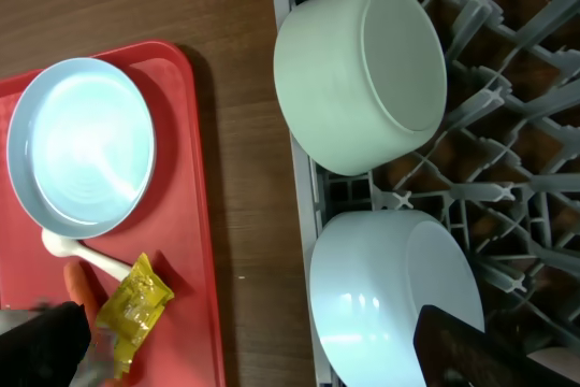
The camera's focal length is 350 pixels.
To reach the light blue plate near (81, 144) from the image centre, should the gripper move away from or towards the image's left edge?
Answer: Towards
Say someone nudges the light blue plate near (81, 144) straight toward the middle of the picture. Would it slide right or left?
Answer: Right
